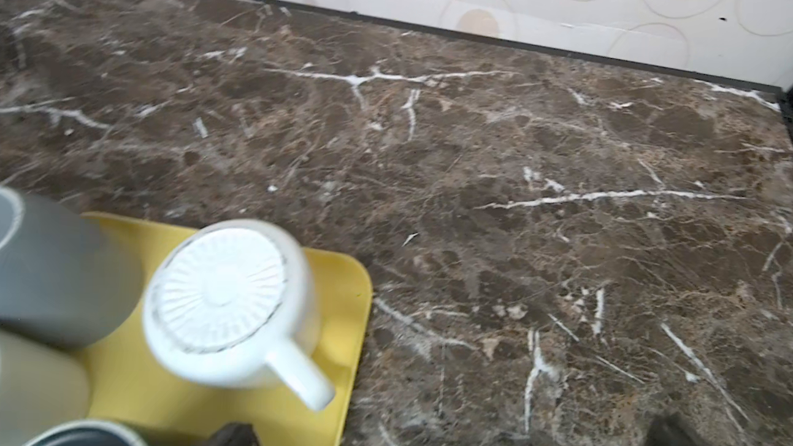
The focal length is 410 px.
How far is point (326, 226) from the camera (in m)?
0.366
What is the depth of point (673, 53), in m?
0.531
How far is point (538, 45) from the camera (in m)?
0.546
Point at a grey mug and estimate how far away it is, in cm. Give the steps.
Position in the image: (13, 261)
Opposite edges: (7, 327), (42, 198)
Apparent size = sqrt((42 - 7)^2 + (327 - 198)^2) = 134 px
Actual size: about 7.5 cm
Depth = focal length * actual size / apparent size = 410 * 7.5 / 134 = 22.9 cm
